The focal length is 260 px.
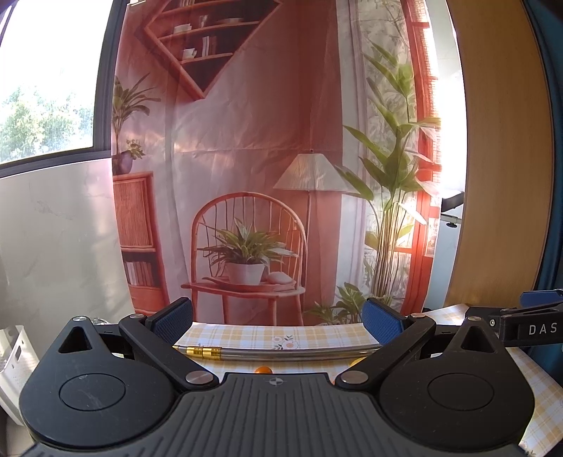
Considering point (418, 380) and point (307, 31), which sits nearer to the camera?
point (418, 380)

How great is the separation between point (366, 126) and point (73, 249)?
1312 mm

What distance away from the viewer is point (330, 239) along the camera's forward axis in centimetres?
88.1

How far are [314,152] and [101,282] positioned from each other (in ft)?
3.700

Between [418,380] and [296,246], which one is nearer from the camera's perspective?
[418,380]

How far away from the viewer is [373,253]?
2.889ft

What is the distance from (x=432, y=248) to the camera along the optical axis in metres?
0.856

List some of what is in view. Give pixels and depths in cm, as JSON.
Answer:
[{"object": "rod", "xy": [282, 352], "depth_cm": 52.1}]

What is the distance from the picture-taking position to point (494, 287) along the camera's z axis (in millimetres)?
608

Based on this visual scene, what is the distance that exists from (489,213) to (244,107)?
2.761 ft

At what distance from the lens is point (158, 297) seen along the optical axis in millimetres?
968

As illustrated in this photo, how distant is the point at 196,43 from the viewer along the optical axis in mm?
705

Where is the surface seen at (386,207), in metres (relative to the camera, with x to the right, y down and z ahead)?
(0.374, -0.103, 0.833)

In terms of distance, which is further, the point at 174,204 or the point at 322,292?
the point at 322,292

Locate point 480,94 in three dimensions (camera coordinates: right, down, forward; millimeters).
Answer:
(622, -436, 529)

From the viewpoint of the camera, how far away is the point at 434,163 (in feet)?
2.551

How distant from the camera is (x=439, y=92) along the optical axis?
702 mm

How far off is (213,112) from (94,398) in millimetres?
877
